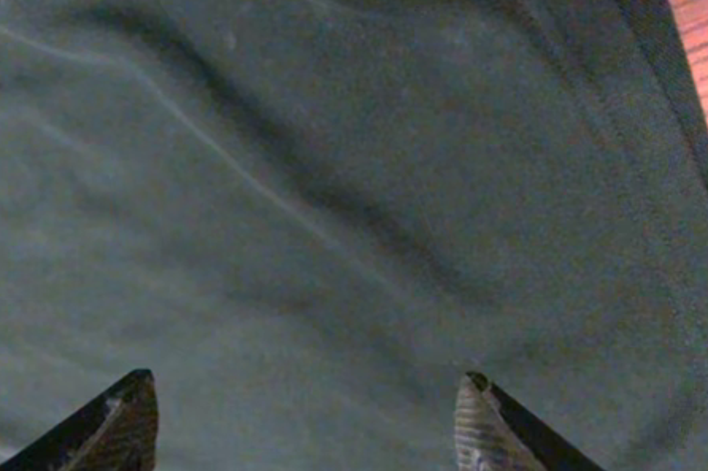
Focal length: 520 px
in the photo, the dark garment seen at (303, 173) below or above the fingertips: above
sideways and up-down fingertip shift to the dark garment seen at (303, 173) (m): left: 0.002, then up: 0.010
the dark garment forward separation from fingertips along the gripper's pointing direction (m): 0.106
